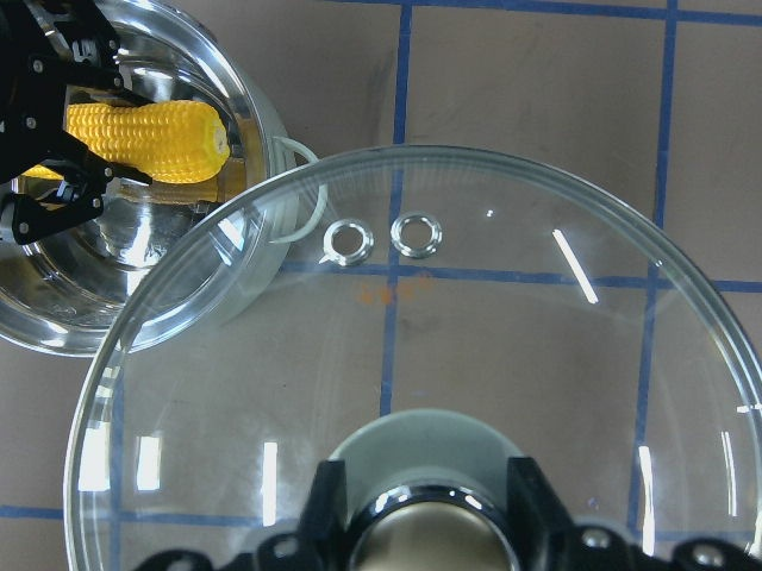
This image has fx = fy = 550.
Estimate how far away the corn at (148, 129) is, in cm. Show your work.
Physical size: about 4.2 cm
Opposite edges: (148, 105), (148, 174)
Apparent size = 174 - 105 = 69 px
Distance = focal length * physical size / apparent size = 550 * 4.2 / 69 = 33.5 cm
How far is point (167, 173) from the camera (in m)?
0.35
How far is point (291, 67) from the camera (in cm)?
48.0
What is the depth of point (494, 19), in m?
0.48
